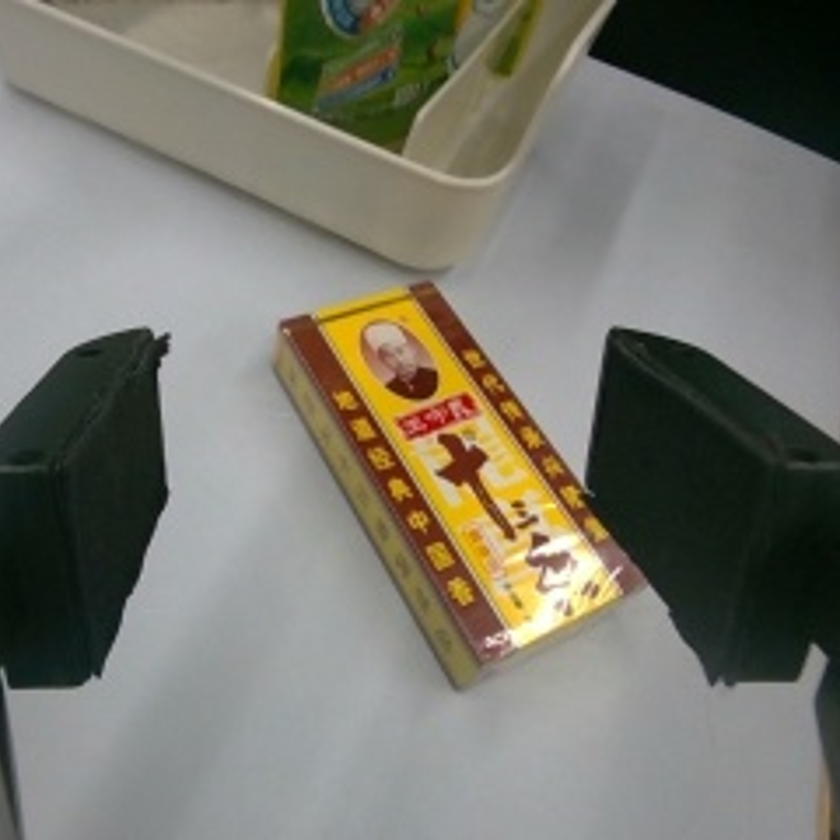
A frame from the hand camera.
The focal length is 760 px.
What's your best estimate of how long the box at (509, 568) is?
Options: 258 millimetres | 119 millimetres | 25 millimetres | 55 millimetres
119 millimetres

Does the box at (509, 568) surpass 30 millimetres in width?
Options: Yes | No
Yes

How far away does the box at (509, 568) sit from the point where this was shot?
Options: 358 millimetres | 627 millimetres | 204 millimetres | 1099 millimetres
204 millimetres

